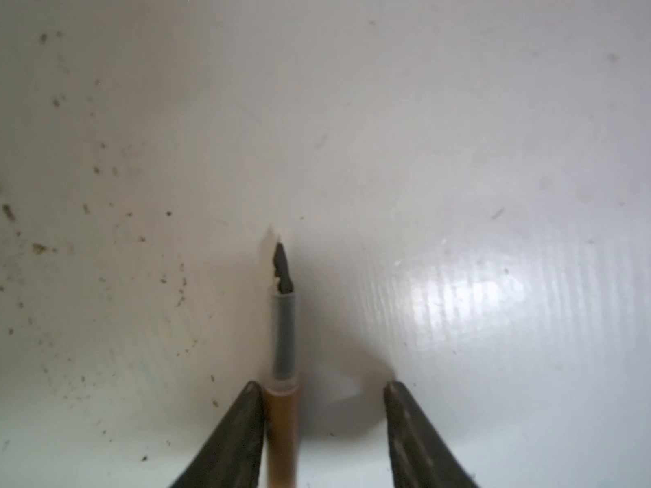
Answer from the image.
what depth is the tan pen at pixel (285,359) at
About 94 millimetres.

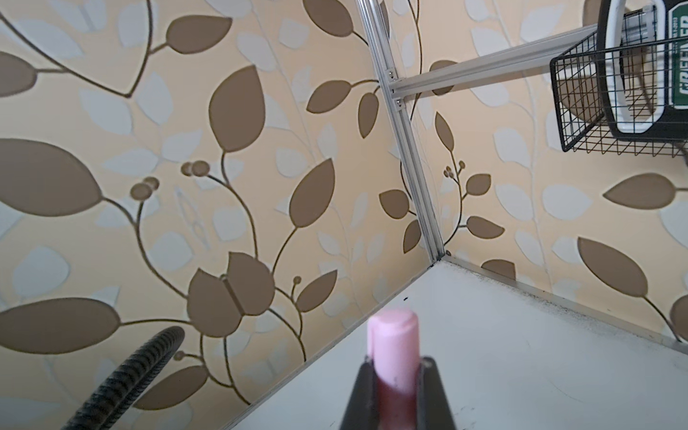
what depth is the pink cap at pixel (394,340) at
About 83 millimetres.

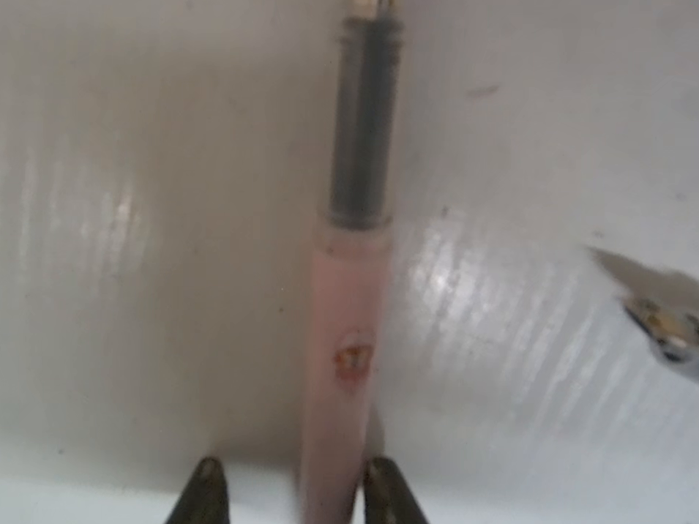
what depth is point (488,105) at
About 71 millimetres.

